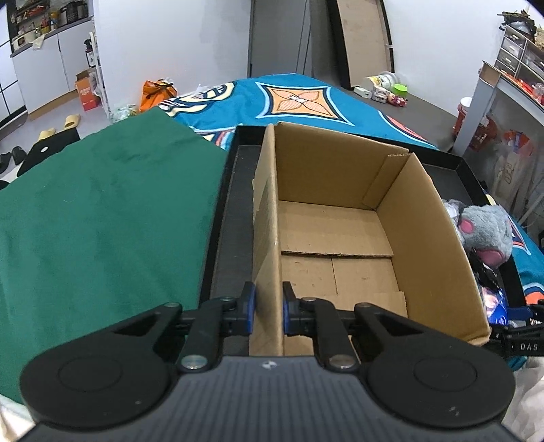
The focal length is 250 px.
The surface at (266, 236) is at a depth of 6.1 inches.
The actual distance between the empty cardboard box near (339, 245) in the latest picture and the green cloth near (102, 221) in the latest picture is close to 11.4 inches.
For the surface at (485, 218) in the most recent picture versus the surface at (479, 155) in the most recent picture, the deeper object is the surface at (479, 155) in the most recent picture.
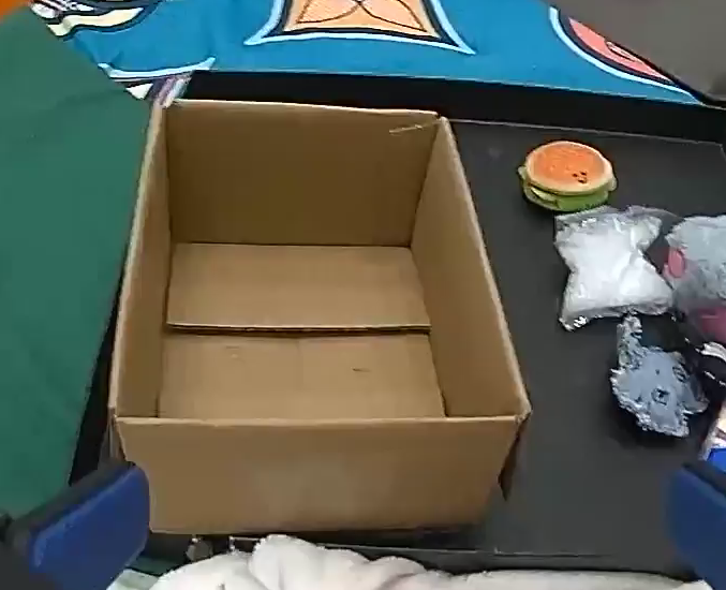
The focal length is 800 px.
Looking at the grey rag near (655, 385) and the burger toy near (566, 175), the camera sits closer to the grey rag.
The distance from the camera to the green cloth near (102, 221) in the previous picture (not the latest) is 10.9 inches.
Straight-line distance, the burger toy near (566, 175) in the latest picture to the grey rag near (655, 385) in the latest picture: 6.2 inches.
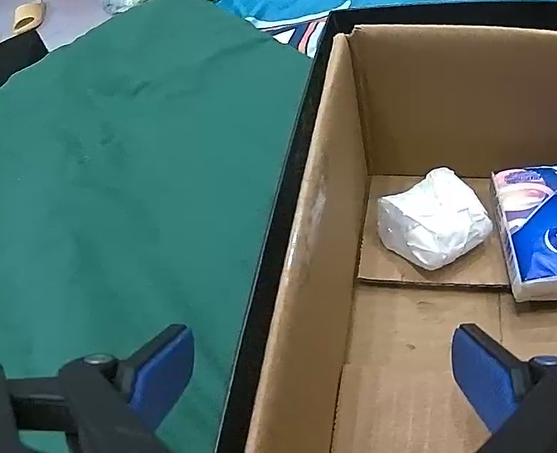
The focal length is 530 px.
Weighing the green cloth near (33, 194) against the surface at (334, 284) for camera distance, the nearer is the surface at (334, 284).
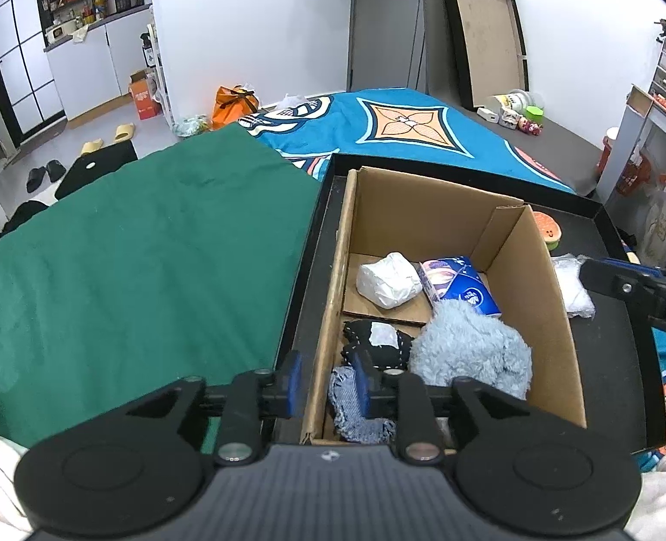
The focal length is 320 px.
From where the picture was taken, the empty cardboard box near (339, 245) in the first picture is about 9.7 inches away.
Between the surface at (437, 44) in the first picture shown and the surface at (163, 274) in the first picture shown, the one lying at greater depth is the surface at (437, 44) in the first picture shown.
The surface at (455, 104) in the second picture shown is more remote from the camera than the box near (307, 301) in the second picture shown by 5.1 inches.
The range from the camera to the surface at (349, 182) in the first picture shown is 10.0 inches.
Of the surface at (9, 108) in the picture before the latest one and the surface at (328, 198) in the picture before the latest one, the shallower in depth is the surface at (328, 198) in the picture before the latest one.
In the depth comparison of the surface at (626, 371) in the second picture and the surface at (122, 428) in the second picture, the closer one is the surface at (122, 428) in the second picture.
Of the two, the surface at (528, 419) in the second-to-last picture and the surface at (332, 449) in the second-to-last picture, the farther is the surface at (332, 449) in the second-to-last picture.
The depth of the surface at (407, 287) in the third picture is 9.9 inches.
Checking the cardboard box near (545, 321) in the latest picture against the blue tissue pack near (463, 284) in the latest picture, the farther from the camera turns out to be the blue tissue pack.
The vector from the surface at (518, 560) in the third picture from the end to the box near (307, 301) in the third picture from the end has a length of 7.3 inches.
